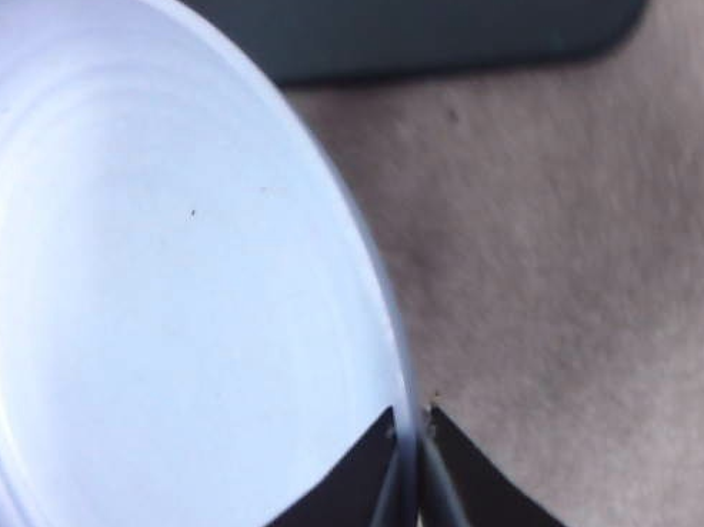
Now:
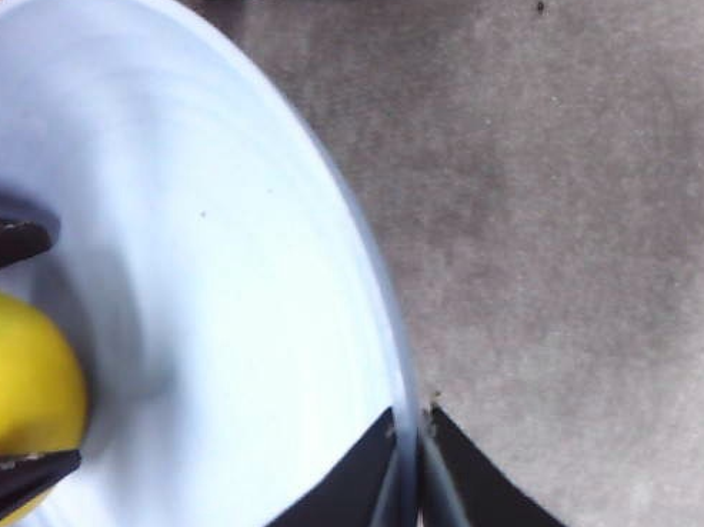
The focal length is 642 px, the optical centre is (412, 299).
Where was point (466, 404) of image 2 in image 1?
hidden
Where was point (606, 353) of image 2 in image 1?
[512, 407]
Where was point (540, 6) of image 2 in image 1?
[451, 115]
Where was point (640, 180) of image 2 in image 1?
[535, 258]
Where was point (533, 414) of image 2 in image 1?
hidden
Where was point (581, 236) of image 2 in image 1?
[489, 305]
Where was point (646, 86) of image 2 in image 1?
[537, 181]
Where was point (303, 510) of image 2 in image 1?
on the gripper
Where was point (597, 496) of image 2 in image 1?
out of view
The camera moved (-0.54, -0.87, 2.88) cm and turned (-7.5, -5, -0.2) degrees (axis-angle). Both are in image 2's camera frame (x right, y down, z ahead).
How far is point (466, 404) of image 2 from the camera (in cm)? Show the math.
In image 1: hidden, so can't triangulate
Depth ≈ 24.4 cm
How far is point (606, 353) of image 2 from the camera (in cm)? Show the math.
In image 1: (512, 407)
Lens distortion: small
Corrected for the turn = (512, 407) rotated by (7.5, 5, 0.2) degrees = (568, 323)
Parallax in x = 568 - 606 = -38 px
Pixels from centre = 568 - 412 = 156 px
Depth = (focal length * move right - pixels from centre * move ahead) / parallax = (642 * (-0.54) - 156 * 2.88) / (-38) = (-346.68 - 449.28) / (-38) = -795.96 / (-38) = 20.9 cm
